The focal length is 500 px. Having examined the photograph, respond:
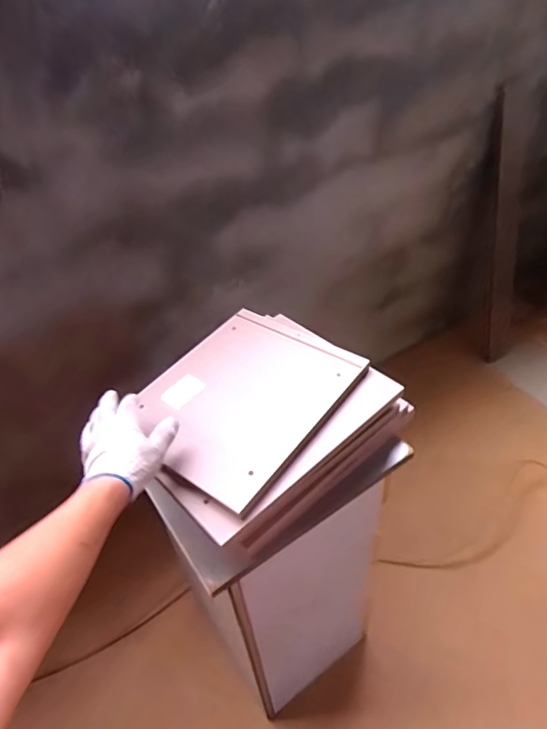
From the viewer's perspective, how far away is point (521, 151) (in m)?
1.85

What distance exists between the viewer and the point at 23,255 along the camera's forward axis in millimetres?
1086

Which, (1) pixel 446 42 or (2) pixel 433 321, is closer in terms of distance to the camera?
(1) pixel 446 42

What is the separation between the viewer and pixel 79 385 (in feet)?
4.40

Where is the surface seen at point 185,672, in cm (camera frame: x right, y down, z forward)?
(-24.1, 84.3, 138.3)

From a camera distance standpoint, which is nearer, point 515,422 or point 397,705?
point 397,705

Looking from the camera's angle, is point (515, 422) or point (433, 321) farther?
point (433, 321)

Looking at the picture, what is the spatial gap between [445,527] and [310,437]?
0.97 metres

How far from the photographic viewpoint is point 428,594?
1.44 meters

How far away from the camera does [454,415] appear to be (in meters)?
1.81

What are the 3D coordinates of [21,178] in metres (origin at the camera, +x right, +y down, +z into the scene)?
(-0.496, -0.365, 0.993)

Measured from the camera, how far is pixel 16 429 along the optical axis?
1.29 meters

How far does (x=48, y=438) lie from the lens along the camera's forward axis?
133.7 cm

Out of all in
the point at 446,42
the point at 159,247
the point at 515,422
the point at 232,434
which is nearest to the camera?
the point at 232,434

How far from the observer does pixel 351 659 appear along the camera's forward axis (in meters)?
1.36

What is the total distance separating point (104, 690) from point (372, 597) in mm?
770

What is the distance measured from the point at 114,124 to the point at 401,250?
106.3cm

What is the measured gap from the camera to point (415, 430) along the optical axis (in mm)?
1640

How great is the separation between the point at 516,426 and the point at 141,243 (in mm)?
1433

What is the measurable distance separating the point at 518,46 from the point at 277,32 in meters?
0.89

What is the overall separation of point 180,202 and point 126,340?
0.39 metres

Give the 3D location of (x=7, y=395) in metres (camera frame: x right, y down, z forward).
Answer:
(-0.657, 0.077, 1.247)

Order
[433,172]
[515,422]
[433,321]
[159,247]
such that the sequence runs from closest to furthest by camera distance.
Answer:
1. [159,247]
2. [433,172]
3. [515,422]
4. [433,321]
